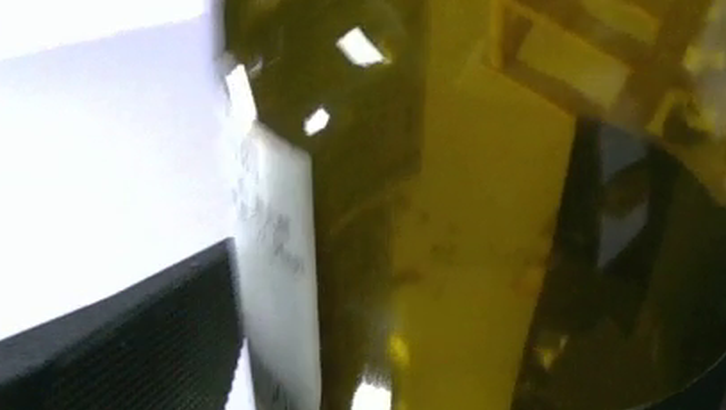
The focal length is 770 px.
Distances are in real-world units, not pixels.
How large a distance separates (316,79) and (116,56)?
0.812 metres

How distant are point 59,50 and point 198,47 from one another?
0.139 m

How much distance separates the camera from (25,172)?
2.627 feet

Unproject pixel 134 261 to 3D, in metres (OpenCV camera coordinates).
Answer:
(-0.203, 0.050, 0.759)

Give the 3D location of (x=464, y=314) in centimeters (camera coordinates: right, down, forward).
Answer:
(1.1, 1.1, 8.1)

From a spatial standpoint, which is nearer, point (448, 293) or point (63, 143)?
point (448, 293)

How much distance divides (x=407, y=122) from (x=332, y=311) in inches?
0.91

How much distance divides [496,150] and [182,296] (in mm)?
68

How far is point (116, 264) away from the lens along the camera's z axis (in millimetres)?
759

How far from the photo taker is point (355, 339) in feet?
0.283

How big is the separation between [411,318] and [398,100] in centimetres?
2.4

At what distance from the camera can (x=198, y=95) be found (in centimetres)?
81.6

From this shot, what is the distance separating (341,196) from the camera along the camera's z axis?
79 millimetres

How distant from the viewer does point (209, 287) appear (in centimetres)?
13.6

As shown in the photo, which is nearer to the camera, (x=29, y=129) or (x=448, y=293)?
(x=448, y=293)

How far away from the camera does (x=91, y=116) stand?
817 millimetres

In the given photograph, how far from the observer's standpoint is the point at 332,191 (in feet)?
0.260

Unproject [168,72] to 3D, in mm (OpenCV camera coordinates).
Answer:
(-193, -137, 829)

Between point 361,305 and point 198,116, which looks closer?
point 361,305

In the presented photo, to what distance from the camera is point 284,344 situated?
9.5 cm
